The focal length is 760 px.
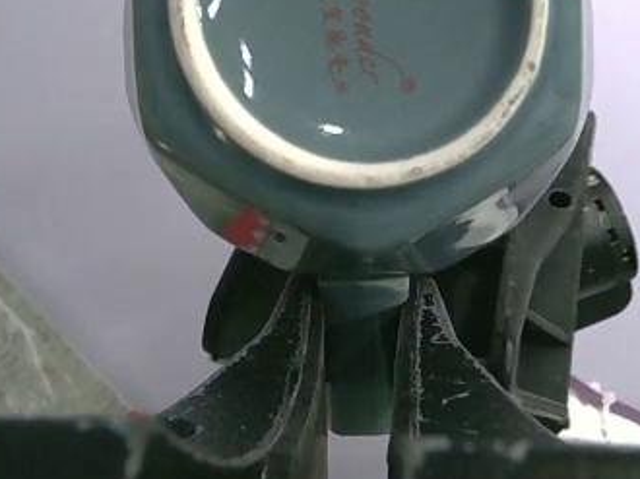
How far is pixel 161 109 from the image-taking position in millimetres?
101

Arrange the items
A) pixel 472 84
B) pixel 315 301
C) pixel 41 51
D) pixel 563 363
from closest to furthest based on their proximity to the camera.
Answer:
pixel 472 84 → pixel 315 301 → pixel 563 363 → pixel 41 51

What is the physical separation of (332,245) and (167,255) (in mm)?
694

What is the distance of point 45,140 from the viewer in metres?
0.77

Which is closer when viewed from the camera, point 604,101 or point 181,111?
point 181,111

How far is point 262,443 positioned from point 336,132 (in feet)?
0.14

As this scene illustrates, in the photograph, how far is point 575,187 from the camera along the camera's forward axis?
0.749 ft

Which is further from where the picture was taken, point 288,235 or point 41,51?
point 41,51

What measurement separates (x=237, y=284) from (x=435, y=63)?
0.10 metres

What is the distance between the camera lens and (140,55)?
102 millimetres

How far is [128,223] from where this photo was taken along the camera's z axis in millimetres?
780

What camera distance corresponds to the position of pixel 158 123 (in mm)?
102

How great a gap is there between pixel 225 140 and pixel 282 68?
0.040 ft

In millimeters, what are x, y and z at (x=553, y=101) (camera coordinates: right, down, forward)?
(32, -19, 100)

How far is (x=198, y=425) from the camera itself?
0.258 ft

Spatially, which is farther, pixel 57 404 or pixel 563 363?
pixel 57 404

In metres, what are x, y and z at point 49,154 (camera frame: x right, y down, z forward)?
(-0.263, -0.085, 0.774)

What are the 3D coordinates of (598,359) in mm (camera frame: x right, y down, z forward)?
(288, 125, 766)

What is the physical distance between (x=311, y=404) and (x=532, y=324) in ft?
0.51

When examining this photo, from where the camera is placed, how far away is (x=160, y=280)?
79.0cm

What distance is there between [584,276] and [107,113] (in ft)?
1.82

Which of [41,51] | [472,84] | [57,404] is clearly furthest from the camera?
[41,51]

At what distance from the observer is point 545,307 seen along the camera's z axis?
231 mm
